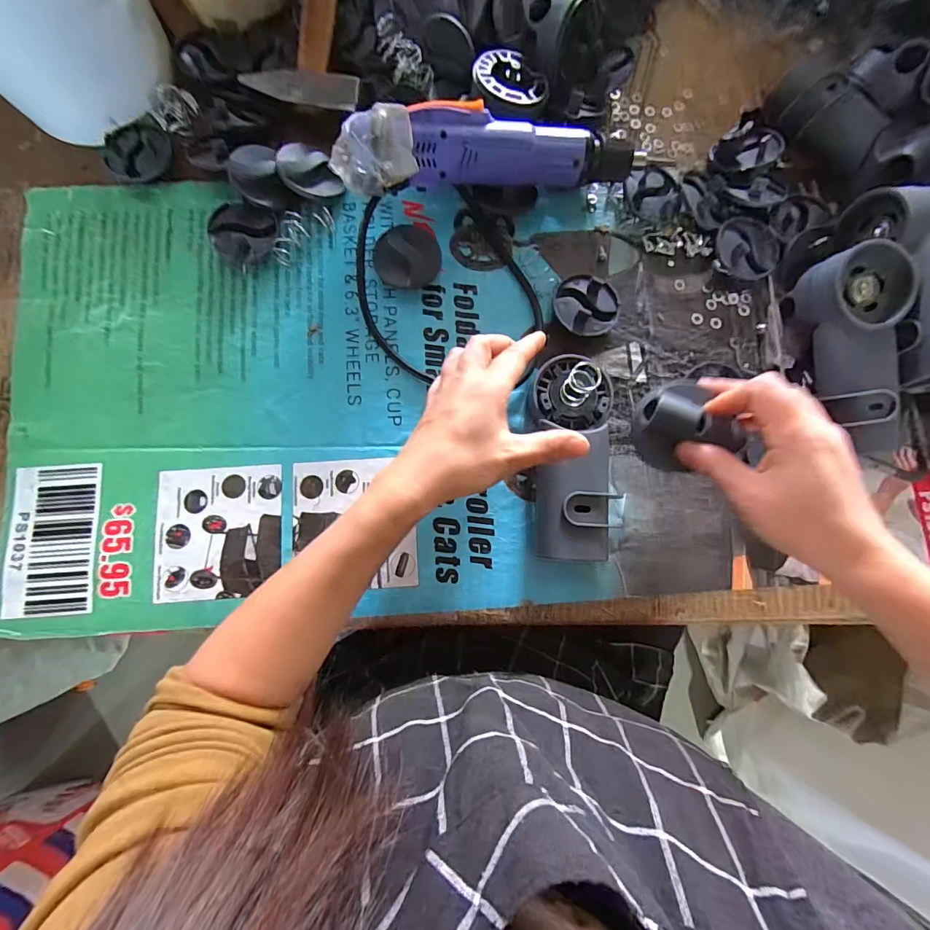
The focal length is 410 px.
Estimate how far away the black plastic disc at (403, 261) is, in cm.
34.9
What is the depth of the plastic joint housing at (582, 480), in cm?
32.1
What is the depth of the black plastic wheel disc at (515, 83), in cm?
34.4
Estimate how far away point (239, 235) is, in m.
0.350
